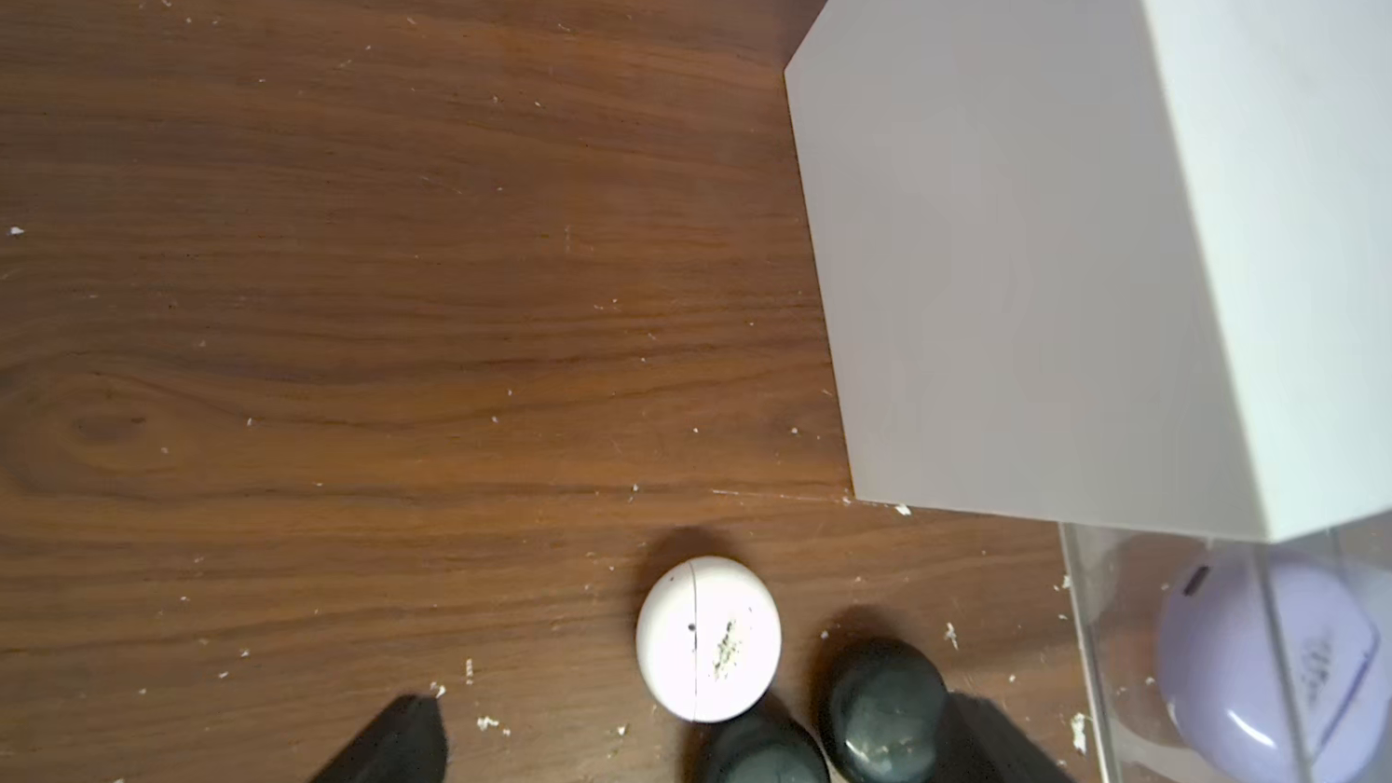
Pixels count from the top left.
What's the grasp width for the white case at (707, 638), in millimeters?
49 mm

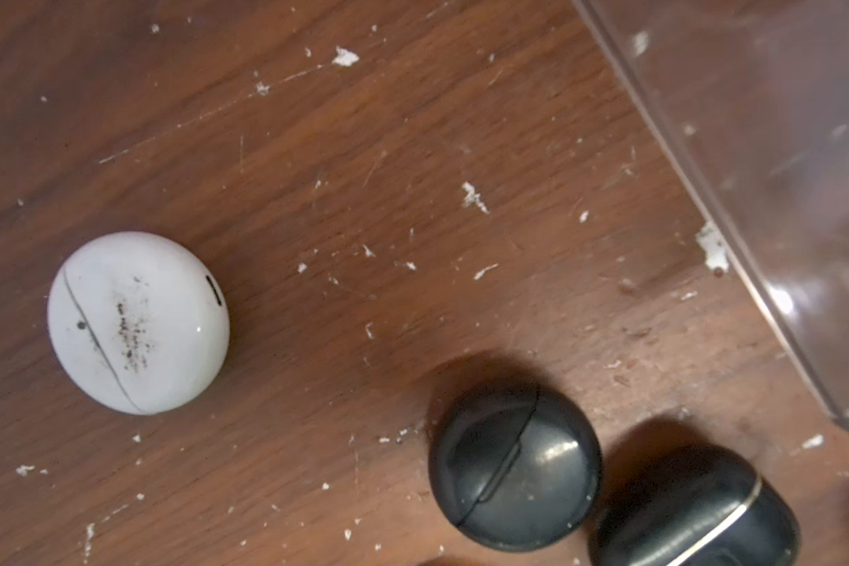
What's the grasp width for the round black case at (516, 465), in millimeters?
48 mm

